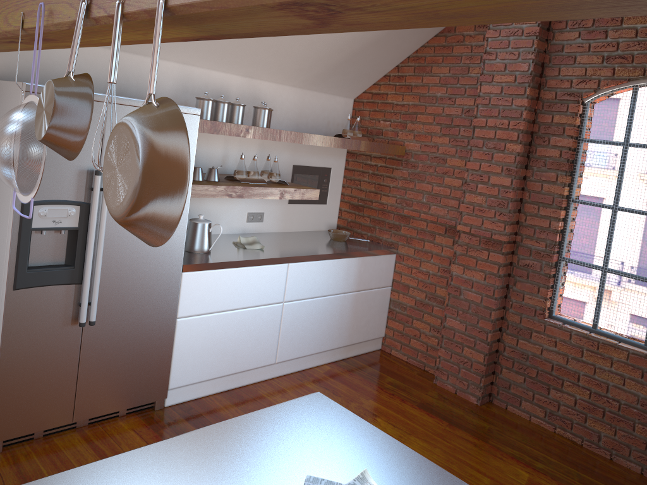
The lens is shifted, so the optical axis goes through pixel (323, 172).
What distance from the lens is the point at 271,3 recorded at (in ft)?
2.47

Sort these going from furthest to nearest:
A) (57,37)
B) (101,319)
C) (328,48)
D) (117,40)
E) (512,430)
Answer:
(328,48) > (512,430) > (101,319) > (57,37) > (117,40)

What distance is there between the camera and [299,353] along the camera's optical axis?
3.97 meters

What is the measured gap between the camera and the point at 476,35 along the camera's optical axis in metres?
4.16

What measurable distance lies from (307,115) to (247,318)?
1.81 m

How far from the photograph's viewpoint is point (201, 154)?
4.01 m

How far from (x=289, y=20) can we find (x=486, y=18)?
31 cm

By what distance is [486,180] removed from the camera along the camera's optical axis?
3.89 m

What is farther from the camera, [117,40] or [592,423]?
[592,423]

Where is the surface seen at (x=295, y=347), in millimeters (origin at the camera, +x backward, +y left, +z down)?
(-3931, 199, 1234)

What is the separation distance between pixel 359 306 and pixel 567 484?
1.81 meters

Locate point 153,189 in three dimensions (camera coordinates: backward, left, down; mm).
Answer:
(-877, 268, 26)

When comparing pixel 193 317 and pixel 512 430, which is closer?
pixel 193 317

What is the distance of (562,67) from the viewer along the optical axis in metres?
3.68

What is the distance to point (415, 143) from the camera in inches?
178

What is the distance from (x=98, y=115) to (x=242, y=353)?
1.80 meters

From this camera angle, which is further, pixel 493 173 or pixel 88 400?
pixel 493 173

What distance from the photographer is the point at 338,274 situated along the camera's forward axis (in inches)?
163

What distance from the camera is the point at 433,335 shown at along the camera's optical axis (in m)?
4.32

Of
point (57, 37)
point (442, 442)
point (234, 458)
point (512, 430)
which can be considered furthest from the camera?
point (512, 430)

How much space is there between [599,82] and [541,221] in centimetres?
97

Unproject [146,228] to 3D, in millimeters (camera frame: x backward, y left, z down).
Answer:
(-914, 290, 92)

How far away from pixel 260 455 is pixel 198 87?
2.94m
